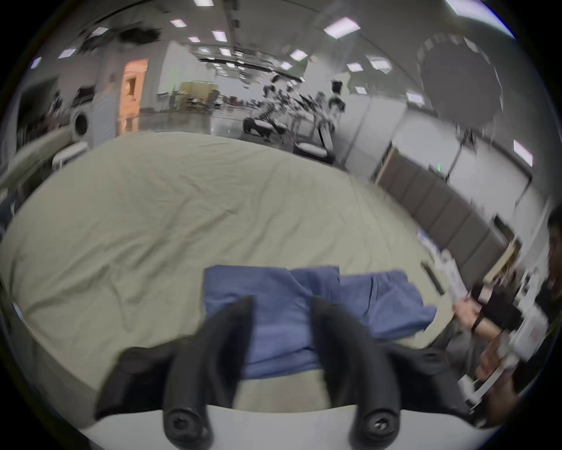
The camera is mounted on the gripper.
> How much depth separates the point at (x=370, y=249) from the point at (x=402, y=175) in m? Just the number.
0.585
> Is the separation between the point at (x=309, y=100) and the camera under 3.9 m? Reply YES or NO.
YES
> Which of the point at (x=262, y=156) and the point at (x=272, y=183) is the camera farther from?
point at (x=262, y=156)
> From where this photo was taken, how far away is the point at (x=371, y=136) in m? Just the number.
2.652
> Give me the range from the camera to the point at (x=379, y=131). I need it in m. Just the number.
2.423
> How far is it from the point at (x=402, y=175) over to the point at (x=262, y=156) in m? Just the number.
1.062
